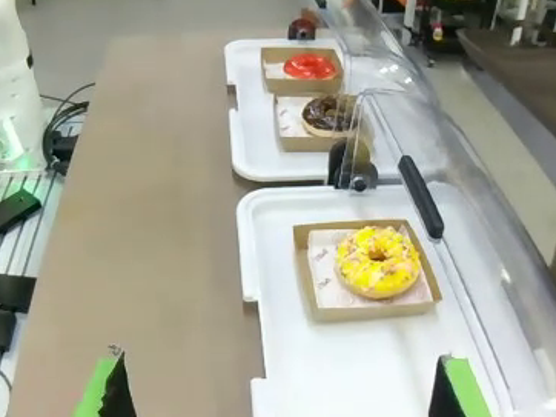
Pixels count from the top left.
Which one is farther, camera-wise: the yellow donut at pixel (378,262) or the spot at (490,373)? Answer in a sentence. I think the yellow donut at pixel (378,262).
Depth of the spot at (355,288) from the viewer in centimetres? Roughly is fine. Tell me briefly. Roughly 59 cm from the viewpoint.
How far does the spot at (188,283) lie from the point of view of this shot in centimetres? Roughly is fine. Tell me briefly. Looks like 61 cm.
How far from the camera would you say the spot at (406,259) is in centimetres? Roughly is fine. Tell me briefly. Roughly 60 cm.
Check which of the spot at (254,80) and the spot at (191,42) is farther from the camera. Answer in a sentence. The spot at (191,42) sits farther back.
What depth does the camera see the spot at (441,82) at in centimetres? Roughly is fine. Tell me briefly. Maybe 293 cm.
